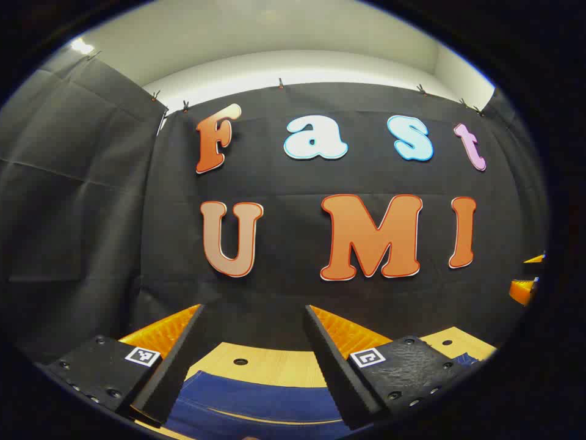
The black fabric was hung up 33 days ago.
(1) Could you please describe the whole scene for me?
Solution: A wide-angle view shows large decorative letters reading "Fast UMI" on black fabric hung below a pale ceiling. In the foreground, two black and orange gripper fingers with square printed markers reach in over a light wooden surface partly covered by something dark blue.
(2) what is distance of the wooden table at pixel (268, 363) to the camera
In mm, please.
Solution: Close to 589 millimetres.
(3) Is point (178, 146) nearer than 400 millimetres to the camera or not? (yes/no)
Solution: no
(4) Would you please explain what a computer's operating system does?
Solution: An operating system manages a computer's hardware and lets other programs run on it.
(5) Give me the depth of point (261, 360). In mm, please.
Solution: Depth: 617 millimetres.
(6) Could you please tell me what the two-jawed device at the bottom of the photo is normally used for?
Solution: It is normally used for grasping and holding objects.
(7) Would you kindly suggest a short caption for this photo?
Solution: Colourful letters on a dark backdrop
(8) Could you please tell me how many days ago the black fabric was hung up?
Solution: The black fabric was hung up 33 days ago.
